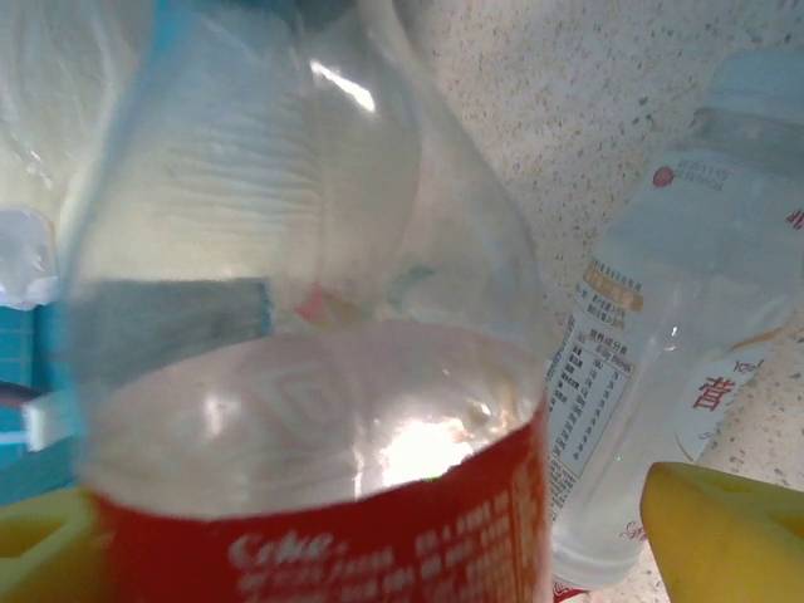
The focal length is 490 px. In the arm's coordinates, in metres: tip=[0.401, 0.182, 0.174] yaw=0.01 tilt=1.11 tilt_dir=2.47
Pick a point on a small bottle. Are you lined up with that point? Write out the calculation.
Small bottle: pixel (685, 292)
Going straight down, the gripper lands at: (786, 430)
Error right in the image: about 0.001 m
Error up in the image: about 0.046 m
Image right, in the arm's axes = (cos(yaw), sin(yaw)) = (cos(0.01), sin(0.01)) = (1.000, 0.010)
Image up, in the arm's axes = (-sin(yaw), cos(yaw)) = (-0.010, 1.000)
Move = error right * image right + error up * image up = 0.001 * (1.000, 0.010) + 0.046 * (-0.010, 1.000) = (0.001, 0.046) m
Goal = tip + move = (0.401, 0.182) + (0.001, 0.046) = (0.402, 0.228) m
Distance to move = sqrt(0.001^2 + 0.046^2) = 0.046 m
Lined up (within 0.02 m)? 0.046 >= 0.02, so no
